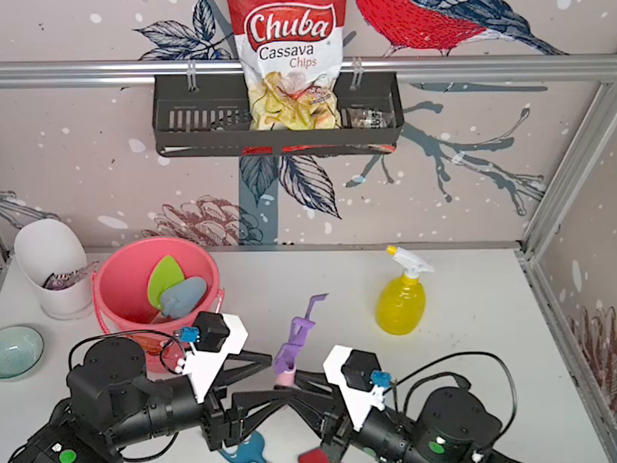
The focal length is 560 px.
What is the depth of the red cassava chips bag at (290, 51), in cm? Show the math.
Edges: (238, 51), (342, 51)
True span ≈ 15.8 cm
Span in the image = 342 − 238 = 104 px
Depth = focal length × true span / span in the image = 560 × 15.8 / 104 = 85.1 cm
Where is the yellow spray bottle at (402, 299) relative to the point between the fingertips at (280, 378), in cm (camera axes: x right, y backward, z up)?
25.3, -38.4, 8.6
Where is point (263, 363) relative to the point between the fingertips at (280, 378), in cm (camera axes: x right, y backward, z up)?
-1.9, -1.7, 1.5
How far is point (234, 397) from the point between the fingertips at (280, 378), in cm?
8.5
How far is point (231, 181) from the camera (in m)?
1.17
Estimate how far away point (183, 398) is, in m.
0.58
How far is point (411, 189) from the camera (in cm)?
119.4
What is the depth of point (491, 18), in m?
0.92
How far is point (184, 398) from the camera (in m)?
0.58
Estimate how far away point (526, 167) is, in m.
1.17
